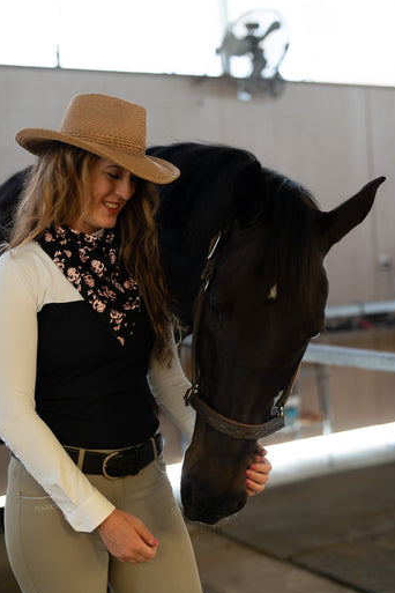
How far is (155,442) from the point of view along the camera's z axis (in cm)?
115

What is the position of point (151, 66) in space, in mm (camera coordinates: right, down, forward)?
(-277, -1398, 4180)

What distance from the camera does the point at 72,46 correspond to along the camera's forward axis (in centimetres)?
389

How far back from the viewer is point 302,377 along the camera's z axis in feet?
15.3

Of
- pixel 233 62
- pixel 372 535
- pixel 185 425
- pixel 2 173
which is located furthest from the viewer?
pixel 233 62

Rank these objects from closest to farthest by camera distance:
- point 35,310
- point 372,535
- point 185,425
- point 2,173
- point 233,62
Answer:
point 35,310
point 185,425
point 372,535
point 2,173
point 233,62

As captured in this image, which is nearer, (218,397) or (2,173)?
(218,397)

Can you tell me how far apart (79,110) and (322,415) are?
3.85m

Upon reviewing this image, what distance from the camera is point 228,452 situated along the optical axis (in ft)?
3.58

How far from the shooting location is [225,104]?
442 centimetres

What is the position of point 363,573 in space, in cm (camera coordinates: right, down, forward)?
(61, 102, 258)

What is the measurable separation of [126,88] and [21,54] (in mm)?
628

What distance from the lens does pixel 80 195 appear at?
1051mm

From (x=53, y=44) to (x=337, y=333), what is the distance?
2.53 m

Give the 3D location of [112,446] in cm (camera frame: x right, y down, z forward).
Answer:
(-13, 23, 106)

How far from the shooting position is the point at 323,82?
15.8ft

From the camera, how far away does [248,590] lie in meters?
2.50

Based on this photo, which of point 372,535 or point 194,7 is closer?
point 372,535

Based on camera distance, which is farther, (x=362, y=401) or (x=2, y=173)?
(x=362, y=401)

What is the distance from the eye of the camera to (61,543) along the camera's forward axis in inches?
40.3

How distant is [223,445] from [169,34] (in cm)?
360

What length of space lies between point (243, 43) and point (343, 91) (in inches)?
38.8

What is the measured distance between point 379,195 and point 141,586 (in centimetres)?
433
